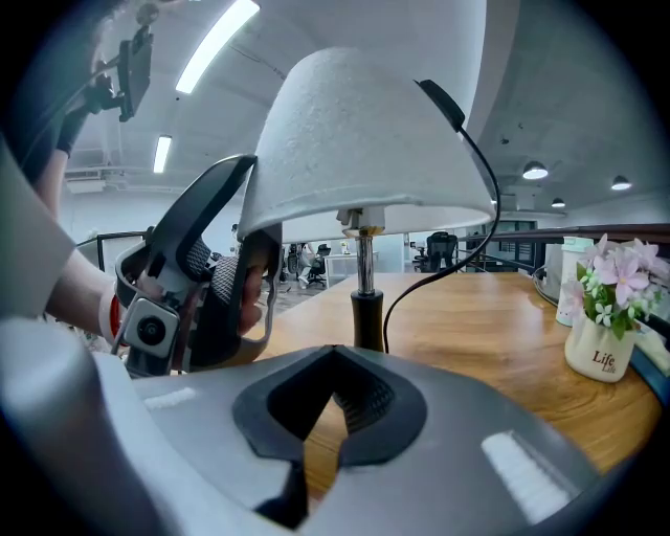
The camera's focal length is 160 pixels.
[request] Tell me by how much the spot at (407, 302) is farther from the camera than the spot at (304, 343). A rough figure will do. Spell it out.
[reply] Seventeen centimetres
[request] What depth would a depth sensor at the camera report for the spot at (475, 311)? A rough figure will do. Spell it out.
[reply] Thirty-four centimetres
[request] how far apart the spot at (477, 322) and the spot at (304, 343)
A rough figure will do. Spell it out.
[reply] Forty centimetres
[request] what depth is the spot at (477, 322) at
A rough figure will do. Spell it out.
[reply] Twenty-nine centimetres
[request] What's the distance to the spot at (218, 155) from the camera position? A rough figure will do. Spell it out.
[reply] Three hundred seven centimetres
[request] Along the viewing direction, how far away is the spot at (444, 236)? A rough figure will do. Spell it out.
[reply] Two hundred forty-seven centimetres
